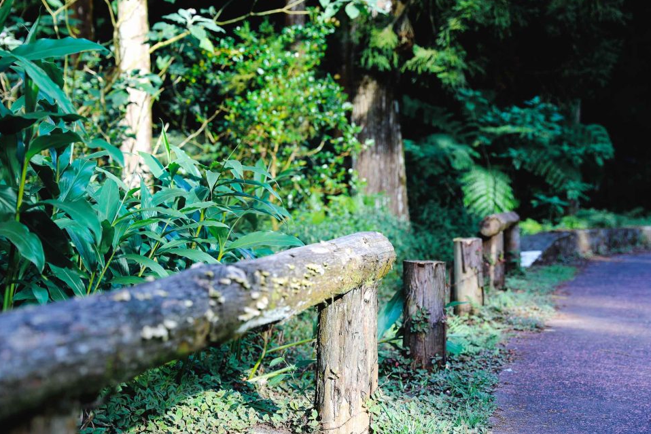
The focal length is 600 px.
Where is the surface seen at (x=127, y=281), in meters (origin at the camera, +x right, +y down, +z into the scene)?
(-0.92, 0.30, 2.76)

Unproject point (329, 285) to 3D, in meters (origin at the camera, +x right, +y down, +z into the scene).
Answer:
(0.02, 0.31, 2.72)

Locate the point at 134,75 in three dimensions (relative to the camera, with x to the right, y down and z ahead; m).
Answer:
(-1.78, -1.32, 5.60)

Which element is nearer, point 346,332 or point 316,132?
point 346,332

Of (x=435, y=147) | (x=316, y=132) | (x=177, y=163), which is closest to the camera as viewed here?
(x=177, y=163)

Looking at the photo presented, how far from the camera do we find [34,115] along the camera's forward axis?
82.1 inches

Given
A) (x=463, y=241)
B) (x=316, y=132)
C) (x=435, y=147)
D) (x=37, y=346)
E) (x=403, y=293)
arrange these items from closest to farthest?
(x=37, y=346)
(x=403, y=293)
(x=463, y=241)
(x=316, y=132)
(x=435, y=147)

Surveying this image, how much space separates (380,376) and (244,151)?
488cm

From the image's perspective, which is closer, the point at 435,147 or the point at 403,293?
the point at 403,293

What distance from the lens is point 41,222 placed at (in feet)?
7.24

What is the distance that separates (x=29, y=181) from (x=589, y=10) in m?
9.26

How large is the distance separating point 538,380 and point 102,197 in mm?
2971

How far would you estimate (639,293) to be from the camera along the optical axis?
6829mm

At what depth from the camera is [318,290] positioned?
104 inches

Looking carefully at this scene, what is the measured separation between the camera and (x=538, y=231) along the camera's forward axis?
36.0 ft

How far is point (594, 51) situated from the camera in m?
11.0

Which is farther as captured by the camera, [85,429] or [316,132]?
[316,132]

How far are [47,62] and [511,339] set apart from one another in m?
4.01

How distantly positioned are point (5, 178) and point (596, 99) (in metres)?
15.5

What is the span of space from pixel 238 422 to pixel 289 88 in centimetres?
534

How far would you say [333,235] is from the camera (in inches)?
273

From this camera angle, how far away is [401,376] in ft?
12.8

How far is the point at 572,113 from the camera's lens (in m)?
12.5
